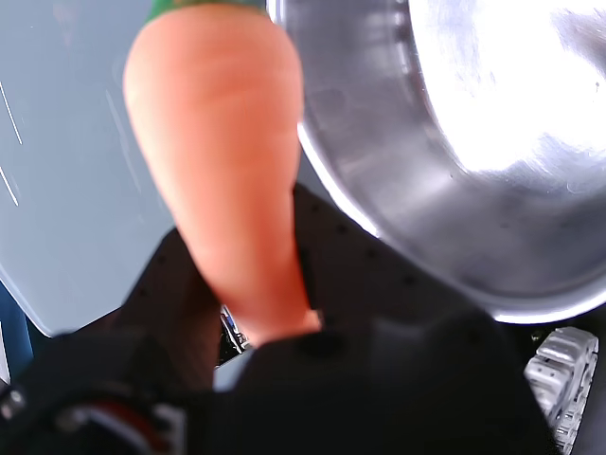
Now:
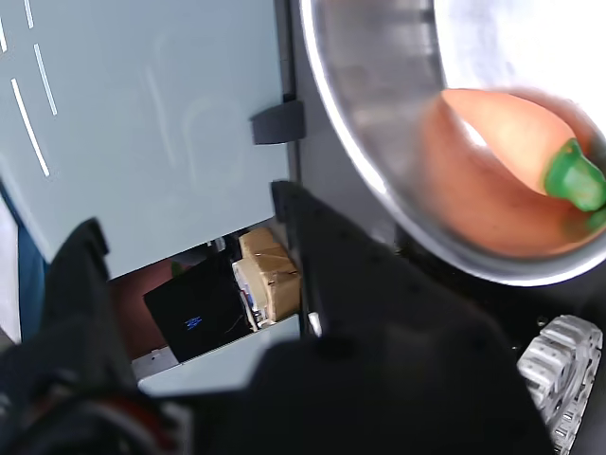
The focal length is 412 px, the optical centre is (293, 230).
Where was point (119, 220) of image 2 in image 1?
[96, 256]
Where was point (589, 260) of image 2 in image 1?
[591, 299]
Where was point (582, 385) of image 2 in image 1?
[580, 387]
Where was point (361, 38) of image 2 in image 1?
[333, 60]
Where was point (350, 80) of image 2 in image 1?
[325, 107]
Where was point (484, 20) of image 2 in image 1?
[464, 31]
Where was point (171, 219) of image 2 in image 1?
[148, 250]
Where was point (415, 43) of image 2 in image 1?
[390, 59]
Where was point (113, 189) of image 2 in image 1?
[86, 226]
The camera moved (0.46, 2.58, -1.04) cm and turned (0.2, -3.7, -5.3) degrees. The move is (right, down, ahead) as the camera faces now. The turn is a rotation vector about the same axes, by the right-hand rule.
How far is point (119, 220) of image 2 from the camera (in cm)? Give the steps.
Same point in image 1: (96, 256)
Lens distortion: too large to triangulate
Depth by eye ≈ 48.5 cm
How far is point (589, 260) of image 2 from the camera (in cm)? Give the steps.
Same point in image 1: (591, 299)
Lens distortion: too large to triangulate
Depth by eye ≈ 11.9 cm
